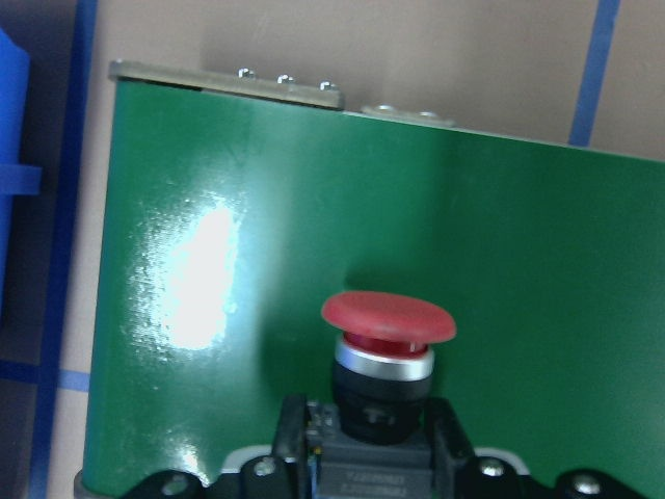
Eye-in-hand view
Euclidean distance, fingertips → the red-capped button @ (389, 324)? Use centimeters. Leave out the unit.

4.1

